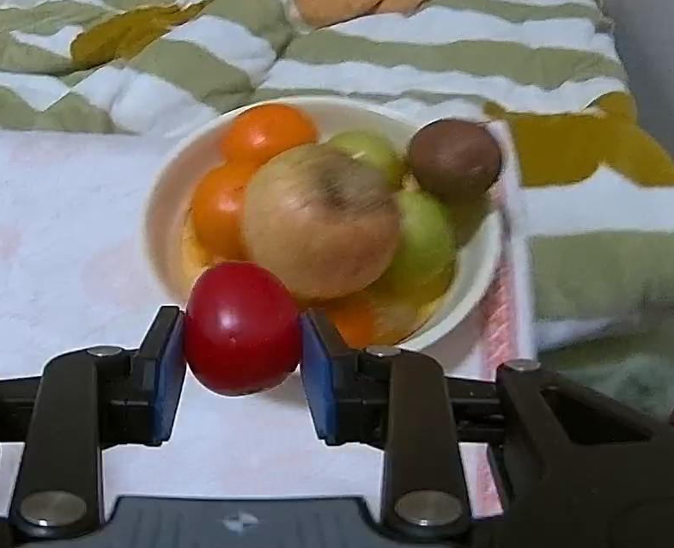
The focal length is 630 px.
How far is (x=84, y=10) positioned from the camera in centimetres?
83.9

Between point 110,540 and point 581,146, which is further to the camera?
point 581,146

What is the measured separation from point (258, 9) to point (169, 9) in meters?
0.156

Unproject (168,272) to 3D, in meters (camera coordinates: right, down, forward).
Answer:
(-0.090, 0.000, 0.338)

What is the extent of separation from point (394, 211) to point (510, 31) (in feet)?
2.189

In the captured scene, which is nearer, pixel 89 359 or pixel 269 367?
pixel 89 359

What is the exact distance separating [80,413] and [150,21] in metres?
0.821

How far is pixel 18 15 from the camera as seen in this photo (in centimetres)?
84.0

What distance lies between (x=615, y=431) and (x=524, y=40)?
842 millimetres

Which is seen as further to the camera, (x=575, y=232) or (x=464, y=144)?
(x=575, y=232)

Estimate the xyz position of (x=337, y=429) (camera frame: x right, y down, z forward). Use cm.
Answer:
(0.0, 2.6, 10.5)

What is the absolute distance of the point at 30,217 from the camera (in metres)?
0.379

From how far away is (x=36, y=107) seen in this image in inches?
28.74

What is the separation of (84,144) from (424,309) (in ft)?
0.866

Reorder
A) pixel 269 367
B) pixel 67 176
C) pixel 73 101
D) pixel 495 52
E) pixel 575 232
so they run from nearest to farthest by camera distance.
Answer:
pixel 269 367 → pixel 67 176 → pixel 575 232 → pixel 73 101 → pixel 495 52

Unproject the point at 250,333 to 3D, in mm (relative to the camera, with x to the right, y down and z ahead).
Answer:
(-18, 12, 131)

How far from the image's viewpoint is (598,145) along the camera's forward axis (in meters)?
0.559

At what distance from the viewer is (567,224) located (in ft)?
1.756

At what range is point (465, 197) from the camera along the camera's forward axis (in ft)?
1.105

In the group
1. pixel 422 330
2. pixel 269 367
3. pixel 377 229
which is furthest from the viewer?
pixel 422 330

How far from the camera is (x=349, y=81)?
2.580 ft

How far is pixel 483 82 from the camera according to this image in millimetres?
772

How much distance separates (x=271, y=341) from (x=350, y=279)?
0.149 meters
